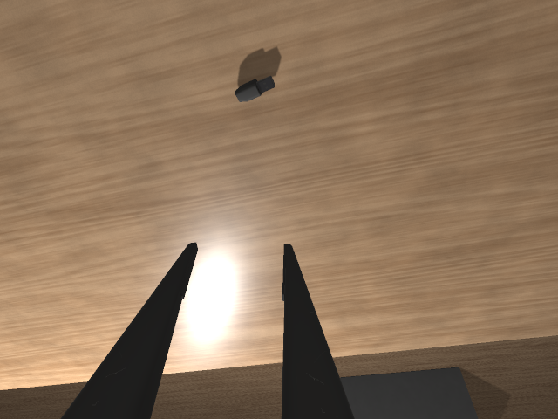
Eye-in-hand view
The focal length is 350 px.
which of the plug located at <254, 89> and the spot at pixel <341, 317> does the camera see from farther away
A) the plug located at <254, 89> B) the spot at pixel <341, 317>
B) the spot at pixel <341, 317>
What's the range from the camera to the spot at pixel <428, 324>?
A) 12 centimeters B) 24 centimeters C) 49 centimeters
C) 49 centimeters
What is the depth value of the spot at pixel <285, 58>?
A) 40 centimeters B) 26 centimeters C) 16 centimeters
B) 26 centimeters
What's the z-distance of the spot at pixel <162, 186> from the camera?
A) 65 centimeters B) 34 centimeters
B) 34 centimeters
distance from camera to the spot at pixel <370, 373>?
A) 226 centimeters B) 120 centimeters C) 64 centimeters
A) 226 centimeters
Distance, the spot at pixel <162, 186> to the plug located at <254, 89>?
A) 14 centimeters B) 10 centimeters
A) 14 centimeters
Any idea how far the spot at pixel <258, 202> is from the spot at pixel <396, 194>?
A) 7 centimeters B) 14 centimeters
B) 14 centimeters
